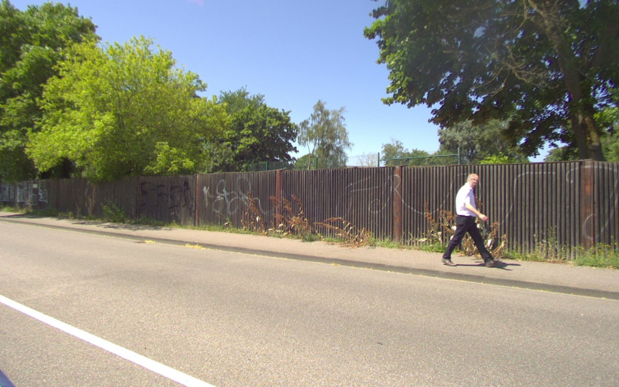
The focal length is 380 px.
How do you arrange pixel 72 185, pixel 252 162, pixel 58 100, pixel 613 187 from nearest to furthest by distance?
pixel 613 187
pixel 58 100
pixel 72 185
pixel 252 162

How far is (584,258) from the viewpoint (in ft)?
25.7

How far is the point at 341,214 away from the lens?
36.5 feet

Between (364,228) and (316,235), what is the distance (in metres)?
1.42

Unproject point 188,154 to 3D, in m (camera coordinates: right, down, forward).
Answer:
(-5.09, -1.59, 15.85)

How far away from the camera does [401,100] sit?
16.1 metres

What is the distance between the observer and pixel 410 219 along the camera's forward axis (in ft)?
32.8

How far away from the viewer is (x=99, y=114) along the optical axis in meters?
15.0

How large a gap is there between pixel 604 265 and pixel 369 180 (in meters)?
5.26

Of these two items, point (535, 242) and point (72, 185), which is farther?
point (72, 185)

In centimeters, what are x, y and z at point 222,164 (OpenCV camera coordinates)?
(-1244, -411, 5444)

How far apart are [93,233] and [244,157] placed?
5124 cm

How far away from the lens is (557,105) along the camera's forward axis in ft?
57.5

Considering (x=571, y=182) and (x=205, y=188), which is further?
(x=205, y=188)

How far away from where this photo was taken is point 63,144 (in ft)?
48.7

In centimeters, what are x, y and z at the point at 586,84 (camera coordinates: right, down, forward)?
(1003, -385, 1425)

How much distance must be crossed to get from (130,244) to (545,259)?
11.0 meters

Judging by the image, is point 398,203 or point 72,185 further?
point 72,185

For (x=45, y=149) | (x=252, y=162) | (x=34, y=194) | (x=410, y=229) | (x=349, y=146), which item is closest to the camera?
(x=410, y=229)

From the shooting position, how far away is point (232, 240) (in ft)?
37.7

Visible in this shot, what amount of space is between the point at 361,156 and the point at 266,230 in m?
5.59

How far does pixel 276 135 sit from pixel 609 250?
61.9 meters

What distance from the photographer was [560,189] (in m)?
8.27
